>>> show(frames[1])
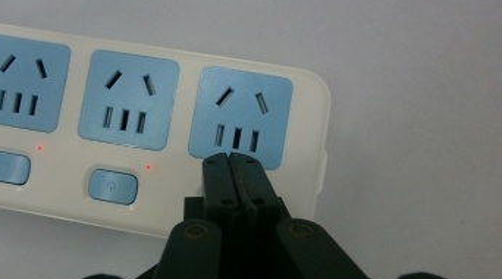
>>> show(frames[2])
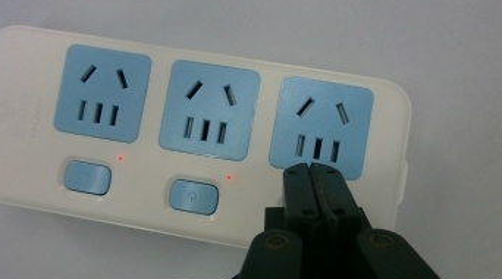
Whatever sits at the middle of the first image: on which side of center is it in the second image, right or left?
Right.
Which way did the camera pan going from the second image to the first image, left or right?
Right.
